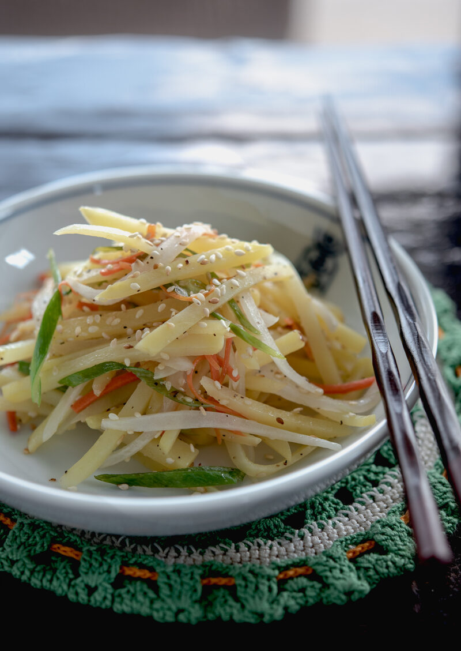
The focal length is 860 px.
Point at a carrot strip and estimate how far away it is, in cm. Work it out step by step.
Position in the image: (105, 390)
Endpoints: (72, 408), (134, 373)
Size in pixels = √((134 - 72)² + (408 - 373)²) = 71 px
Actual size ≈ 2.4 cm
Distance = focal length × actual size / size in pixels = 860 × 2.4 / 71 = 29.1 cm
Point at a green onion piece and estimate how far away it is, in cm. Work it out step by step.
Position in the image: (178, 477)
Endpoints: (95, 478), (243, 474)
Size in pixels = √((243 - 95)² + (478 - 474)²) = 148 px
Actual size ≈ 4.7 cm
Distance = focal length × actual size / size in pixels = 860 × 4.7 / 148 = 27.3 cm
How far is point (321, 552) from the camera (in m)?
0.261
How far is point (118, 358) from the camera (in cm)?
28.7
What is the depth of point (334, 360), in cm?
32.5
